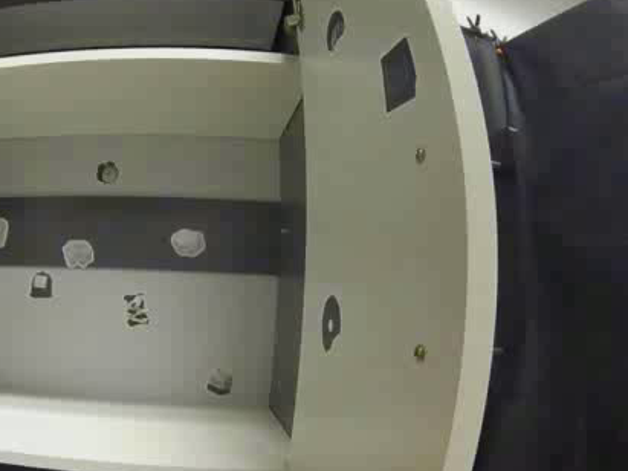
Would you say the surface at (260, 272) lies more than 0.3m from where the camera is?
yes

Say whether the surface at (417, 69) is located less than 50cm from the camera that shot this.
yes

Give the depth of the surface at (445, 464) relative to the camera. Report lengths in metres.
0.174m

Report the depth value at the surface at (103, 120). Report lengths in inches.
24.3in

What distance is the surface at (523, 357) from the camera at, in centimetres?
98.0cm

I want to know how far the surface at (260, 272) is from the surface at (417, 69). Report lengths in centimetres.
50.8cm

